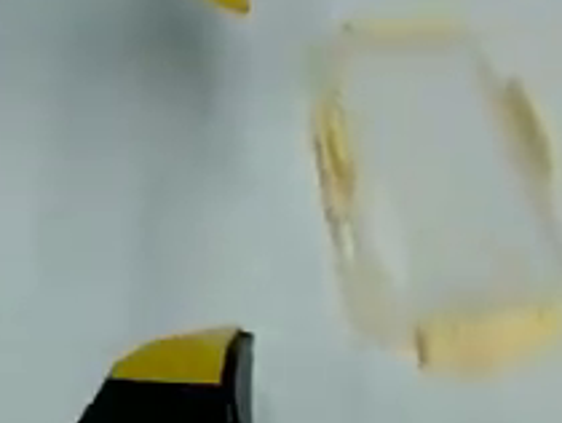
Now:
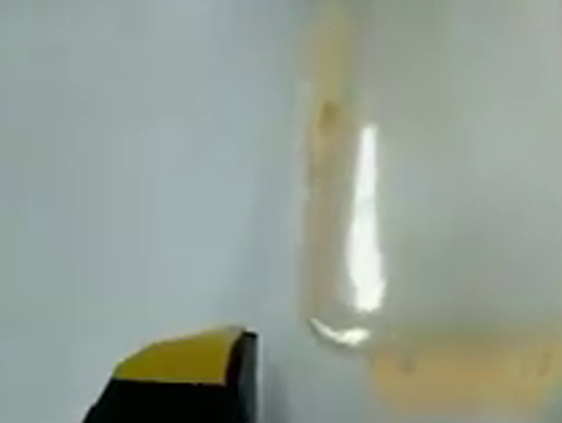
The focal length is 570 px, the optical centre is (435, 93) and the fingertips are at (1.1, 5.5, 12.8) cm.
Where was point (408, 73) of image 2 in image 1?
[382, 141]
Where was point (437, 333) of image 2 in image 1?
[459, 311]
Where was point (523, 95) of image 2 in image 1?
[469, 140]
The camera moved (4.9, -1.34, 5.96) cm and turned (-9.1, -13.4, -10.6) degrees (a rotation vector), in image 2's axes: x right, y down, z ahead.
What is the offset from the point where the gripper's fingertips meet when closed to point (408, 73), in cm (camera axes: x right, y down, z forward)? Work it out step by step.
Same point in image 1: (382, 141)
Lens distortion: small
Corrected for the turn = (382, 141) rotated by (9.1, 13.4, 10.6) degrees = (516, 52)
Parallax in x = 516 − 408 = 108 px
Pixels from centre = 516 − 435 = 81 px
Depth = (focal length × move right − pixels from centre × move ahead) ÷ parallax = (570 × 4.9 − 81 × 5.96) ÷ 108 = (2793 − 482.76) ÷ 108 = 2310.24 ÷ 108 = 21.4 cm
Right of the camera = (x − centre x) × depth ÷ focal length = (408 − 435) × 21.4 ÷ 570 = -1.0 cm
Down from the camera = (y − centre y) × depth ÷ focal length = (73 − 93) × 21.4 ÷ 570 = -0.8 cm
From the fingertips = (right, down, depth) − fingertips = (-1.0, -0.8, 21.4) − (1.1, 5.5, 12.8) = (-2.1, -6.3, 8.6) cm
Between the fingers? no
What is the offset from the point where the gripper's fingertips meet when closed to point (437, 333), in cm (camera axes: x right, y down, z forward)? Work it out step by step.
Same point in image 1: (459, 311)
Lens distortion: noticeable, but triangulation still works here
Corrected for the turn = (459, 311) rotated by (9.1, 13.4, 10.6) degrees = (559, 230)
Parallax in x = 559 − 437 = 122 px
Pixels from centre = 559 − 435 = 124 px
Depth = (focal length × move right − pixels from centre × move ahead) ÷ parallax = (570 × 4.9 − 124 × 5.96) ÷ 122 = (2793 − 739.04) ÷ 122 = 2053.96 ÷ 122 = 16.8 cm
Right of the camera ≈ 0.1 cm
Down from the camera ≈ 7.5 cm
From the fingertips = (right, down, depth) − fingertips = (0.1, 7.5, 16.8) − (1.1, 5.5, 12.8) = (-1.0, 2.0, 4.0) cm
Between the fingers? no
